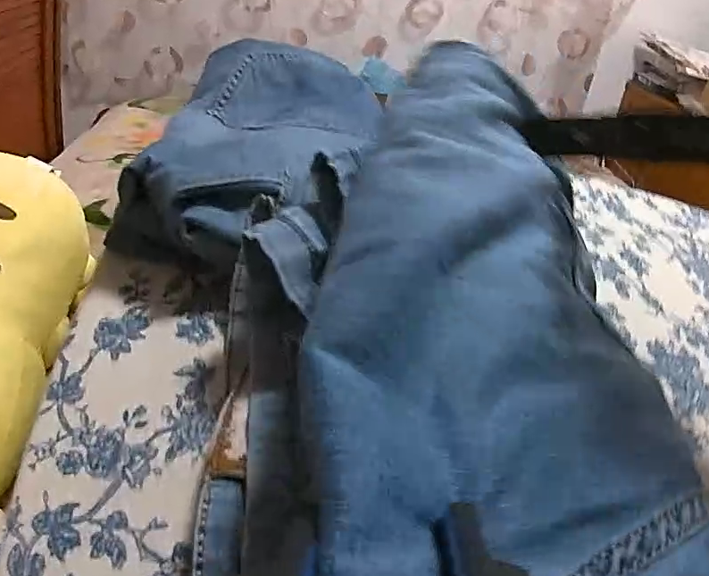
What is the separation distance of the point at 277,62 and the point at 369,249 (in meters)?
0.340

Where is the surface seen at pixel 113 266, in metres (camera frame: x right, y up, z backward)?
(-0.130, 0.015, -0.278)

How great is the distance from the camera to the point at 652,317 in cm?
33.1

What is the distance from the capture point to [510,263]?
0.546 feet

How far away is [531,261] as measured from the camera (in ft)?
0.559

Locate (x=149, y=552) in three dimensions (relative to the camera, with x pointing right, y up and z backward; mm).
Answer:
(-69, -83, -155)

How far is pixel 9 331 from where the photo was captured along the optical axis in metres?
0.427

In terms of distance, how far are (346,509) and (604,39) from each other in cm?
243.2

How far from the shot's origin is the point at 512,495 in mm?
134

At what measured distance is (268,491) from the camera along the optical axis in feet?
0.485

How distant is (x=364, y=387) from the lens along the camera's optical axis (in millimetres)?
129

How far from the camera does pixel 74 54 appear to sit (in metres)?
1.842

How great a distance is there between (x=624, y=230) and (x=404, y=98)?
31.3cm

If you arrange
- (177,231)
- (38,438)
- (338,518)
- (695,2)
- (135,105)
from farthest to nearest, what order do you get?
(695,2) → (135,105) → (177,231) → (38,438) → (338,518)

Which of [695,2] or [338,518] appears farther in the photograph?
[695,2]

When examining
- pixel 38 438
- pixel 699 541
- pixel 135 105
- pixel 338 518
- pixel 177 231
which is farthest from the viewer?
pixel 135 105

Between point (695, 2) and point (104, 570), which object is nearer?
point (104, 570)

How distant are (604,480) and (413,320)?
0.074 meters

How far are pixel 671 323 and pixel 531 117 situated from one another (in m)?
0.195

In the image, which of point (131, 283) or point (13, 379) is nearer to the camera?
point (131, 283)

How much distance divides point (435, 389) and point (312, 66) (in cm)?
37.5

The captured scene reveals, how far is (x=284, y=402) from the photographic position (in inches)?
6.82

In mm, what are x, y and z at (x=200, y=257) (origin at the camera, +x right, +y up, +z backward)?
(-82, 18, -285)
